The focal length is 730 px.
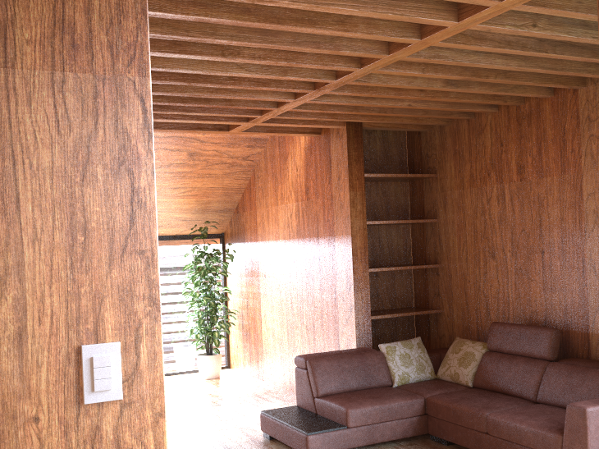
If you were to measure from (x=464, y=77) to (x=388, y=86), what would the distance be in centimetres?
45

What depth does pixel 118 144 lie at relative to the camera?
1623mm

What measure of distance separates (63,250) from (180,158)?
556 centimetres

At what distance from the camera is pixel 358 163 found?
5.76 meters

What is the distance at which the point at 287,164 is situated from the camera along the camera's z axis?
6762 millimetres

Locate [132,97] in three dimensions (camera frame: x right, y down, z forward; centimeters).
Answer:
(-37, -28, 164)

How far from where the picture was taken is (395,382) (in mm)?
5291

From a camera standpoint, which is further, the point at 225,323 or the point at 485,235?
the point at 225,323

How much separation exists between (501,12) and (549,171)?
2.14m

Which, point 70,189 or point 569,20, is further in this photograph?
point 569,20

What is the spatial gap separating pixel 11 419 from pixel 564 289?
160 inches

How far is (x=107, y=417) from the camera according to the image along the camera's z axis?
1.58 meters

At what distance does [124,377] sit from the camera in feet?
5.26

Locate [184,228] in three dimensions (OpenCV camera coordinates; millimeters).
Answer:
(-1275, 47, 8111)

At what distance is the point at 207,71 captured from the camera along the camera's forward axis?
3830 mm

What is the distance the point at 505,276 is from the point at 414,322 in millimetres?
1287

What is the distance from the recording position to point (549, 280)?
16.2 feet

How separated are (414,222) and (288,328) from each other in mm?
1704

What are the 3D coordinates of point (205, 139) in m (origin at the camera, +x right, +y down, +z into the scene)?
(-0.88, -0.79, 6.90)

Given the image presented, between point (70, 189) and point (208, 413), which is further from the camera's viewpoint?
point (208, 413)

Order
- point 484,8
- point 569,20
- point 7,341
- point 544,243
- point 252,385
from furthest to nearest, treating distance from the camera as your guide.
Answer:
point 252,385, point 544,243, point 569,20, point 484,8, point 7,341

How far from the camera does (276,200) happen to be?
7.02 metres

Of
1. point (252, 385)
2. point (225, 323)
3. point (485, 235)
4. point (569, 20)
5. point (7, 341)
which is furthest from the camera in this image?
point (225, 323)
